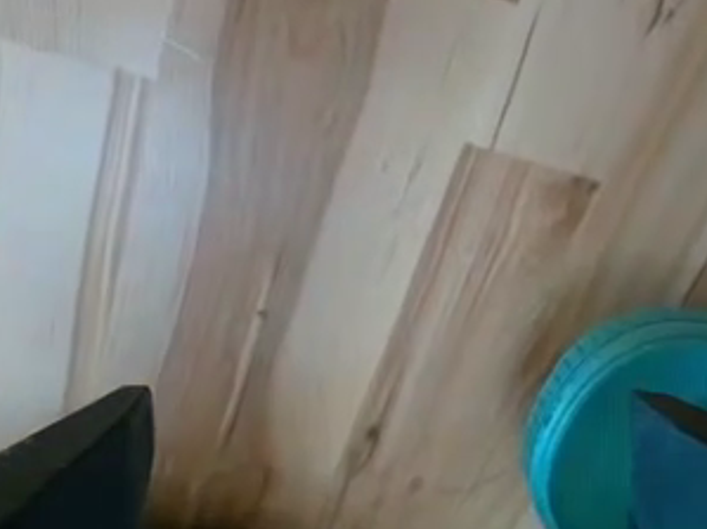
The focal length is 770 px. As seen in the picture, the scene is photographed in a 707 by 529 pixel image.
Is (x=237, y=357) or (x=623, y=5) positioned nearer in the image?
(x=623, y=5)

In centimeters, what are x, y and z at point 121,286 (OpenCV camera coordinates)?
(-7.3, 0.7, 23.9)

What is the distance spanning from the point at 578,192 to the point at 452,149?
0.136 ft

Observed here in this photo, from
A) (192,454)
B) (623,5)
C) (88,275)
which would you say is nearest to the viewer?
(623,5)

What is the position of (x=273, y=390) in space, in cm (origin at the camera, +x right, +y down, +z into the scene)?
(-2.8, 4.3, 25.9)

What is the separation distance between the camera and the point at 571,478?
23.9cm

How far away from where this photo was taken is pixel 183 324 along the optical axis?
0.246m

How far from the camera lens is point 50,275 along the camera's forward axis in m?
0.236

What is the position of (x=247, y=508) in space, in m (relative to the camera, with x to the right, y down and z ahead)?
(-0.040, 0.091, 0.280)

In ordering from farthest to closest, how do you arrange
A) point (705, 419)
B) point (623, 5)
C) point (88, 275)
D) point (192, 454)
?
point (192, 454) → point (88, 275) → point (623, 5) → point (705, 419)

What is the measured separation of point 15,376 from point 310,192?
11.8cm

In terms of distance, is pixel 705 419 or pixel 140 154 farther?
pixel 140 154

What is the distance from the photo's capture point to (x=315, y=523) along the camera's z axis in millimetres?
286

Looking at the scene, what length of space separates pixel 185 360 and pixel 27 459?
176 mm

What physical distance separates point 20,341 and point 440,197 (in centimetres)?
14.3

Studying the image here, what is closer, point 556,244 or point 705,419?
point 705,419

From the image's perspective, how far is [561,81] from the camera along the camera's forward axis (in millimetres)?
220

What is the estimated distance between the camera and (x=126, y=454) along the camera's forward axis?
0.091 meters

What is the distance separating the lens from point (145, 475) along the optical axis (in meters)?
0.101

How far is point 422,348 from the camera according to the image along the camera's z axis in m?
0.255

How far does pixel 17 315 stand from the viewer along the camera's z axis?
0.241 meters

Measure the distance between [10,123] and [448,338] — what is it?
0.488ft

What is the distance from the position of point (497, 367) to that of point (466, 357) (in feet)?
0.038
